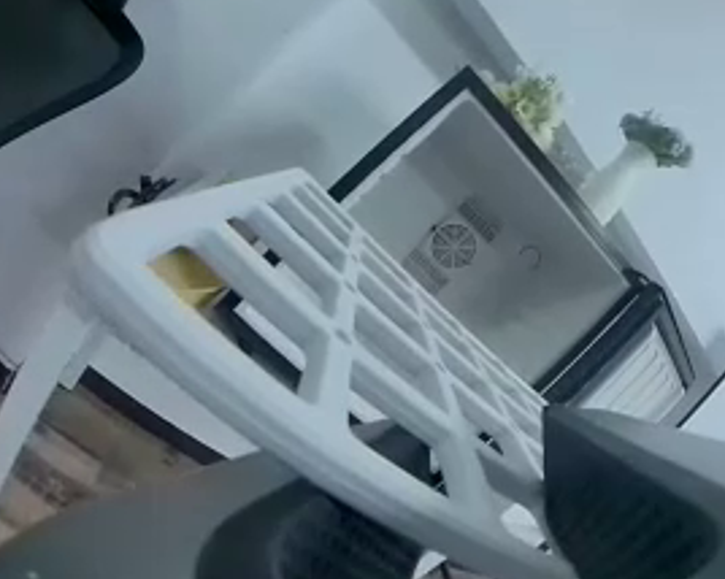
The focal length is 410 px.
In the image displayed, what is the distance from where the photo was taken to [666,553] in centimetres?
6.0

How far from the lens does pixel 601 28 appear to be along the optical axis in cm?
70.7

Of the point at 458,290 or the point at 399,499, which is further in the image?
the point at 458,290

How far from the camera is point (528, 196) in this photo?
0.54 m

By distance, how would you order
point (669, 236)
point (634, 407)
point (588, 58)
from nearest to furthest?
point (634, 407) → point (588, 58) → point (669, 236)

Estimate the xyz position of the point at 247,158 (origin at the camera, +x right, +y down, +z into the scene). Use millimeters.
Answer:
(-269, -287, 915)

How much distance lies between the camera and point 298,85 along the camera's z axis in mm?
862

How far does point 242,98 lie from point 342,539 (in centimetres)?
95.0

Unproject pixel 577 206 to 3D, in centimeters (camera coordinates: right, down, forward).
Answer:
(27.5, -10.3, 46.8)

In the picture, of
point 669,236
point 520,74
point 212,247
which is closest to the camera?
point 212,247

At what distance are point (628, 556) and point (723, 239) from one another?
4.639ft

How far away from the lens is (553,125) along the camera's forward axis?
480 mm

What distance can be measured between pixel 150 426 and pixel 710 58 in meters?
1.92

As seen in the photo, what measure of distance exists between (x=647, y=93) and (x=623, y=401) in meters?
0.77

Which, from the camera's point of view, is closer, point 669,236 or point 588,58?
point 588,58

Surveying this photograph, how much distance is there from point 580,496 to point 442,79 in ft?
3.13

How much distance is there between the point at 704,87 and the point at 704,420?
3.728 feet

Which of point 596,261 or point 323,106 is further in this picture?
point 323,106

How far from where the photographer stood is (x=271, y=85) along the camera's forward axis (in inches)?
33.87

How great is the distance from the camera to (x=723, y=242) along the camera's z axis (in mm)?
967

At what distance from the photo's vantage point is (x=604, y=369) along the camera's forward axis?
48.7 centimetres

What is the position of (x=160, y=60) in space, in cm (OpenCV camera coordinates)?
(-39.5, -39.9, 68.5)

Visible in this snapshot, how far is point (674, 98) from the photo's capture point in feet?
2.56
